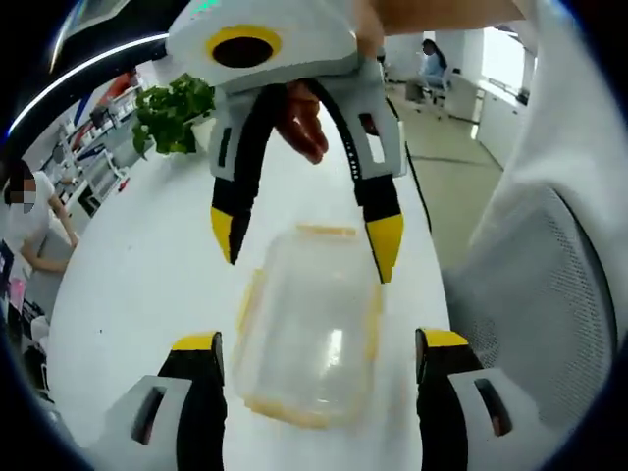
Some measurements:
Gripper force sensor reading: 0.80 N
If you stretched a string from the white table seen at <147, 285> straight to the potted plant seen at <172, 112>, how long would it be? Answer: 409 millimeters
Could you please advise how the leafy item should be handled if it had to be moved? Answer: Gently, supporting it by its base.
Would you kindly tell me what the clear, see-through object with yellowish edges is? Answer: It appears to be a transparent plastic container with yellowish clips along its sides.
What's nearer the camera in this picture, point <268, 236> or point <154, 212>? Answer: point <268, 236>
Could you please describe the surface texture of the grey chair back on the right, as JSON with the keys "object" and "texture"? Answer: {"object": "grey chair back", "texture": "mesh"}
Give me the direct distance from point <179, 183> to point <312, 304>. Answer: 490 millimeters
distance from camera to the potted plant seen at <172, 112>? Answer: 351 millimeters
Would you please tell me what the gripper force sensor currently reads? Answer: 0.80 N
